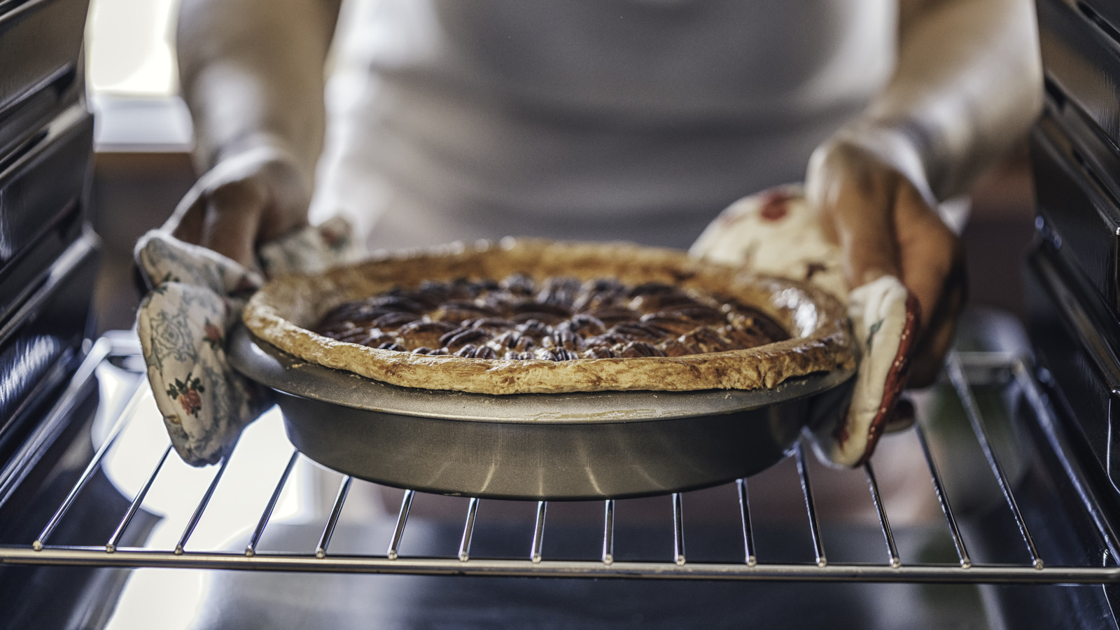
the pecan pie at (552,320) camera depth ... 23.2 in.
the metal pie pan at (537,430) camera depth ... 18.6 in.
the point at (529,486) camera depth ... 19.1 in.
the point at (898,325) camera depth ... 20.6 in.
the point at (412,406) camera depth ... 18.7 in.
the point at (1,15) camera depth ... 18.3 in.
